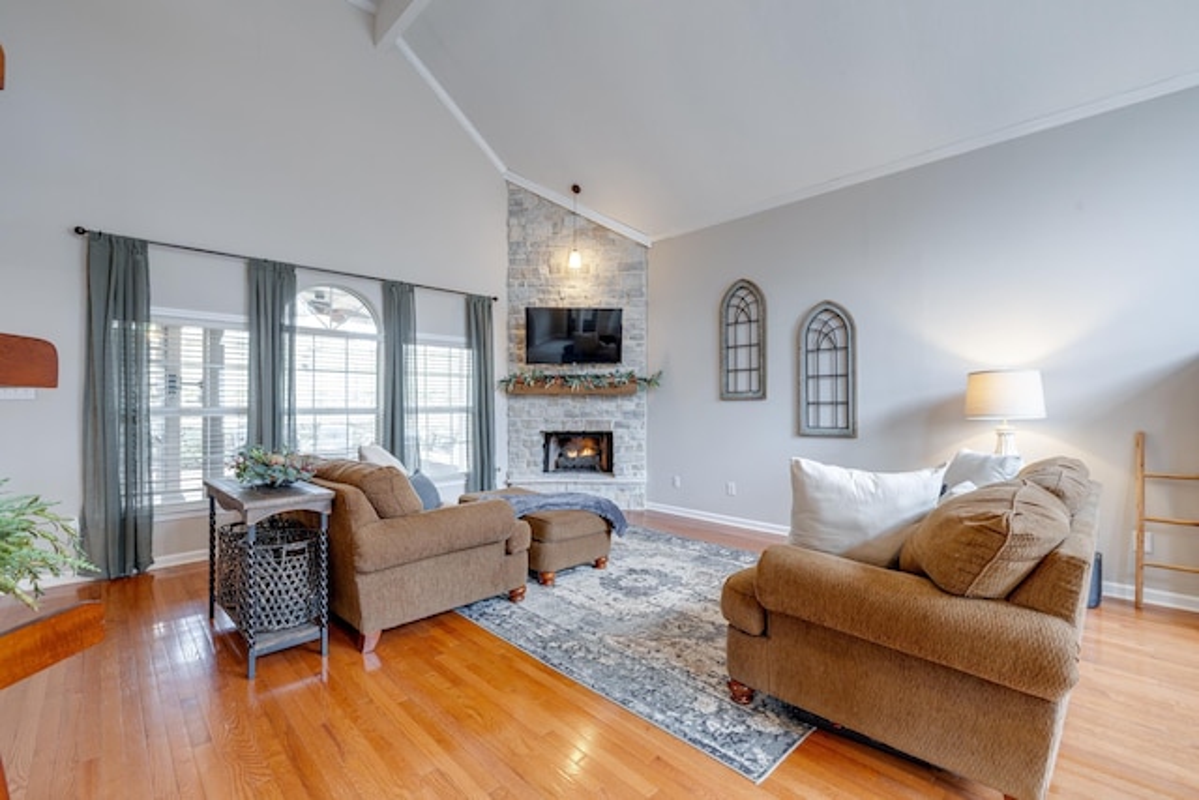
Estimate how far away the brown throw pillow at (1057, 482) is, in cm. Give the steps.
Edge pixels: (1023, 467), (1082, 507)
True size ≈ 30.6 cm
Size in pixels = √((1082 − 1023)² + (507 − 467)²) = 71 px
Focal length ≈ 540 px
Distance from the camera = focal length × true size ÷ size in pixels = 540 × 30.6 ÷ 71 = 232.7 cm
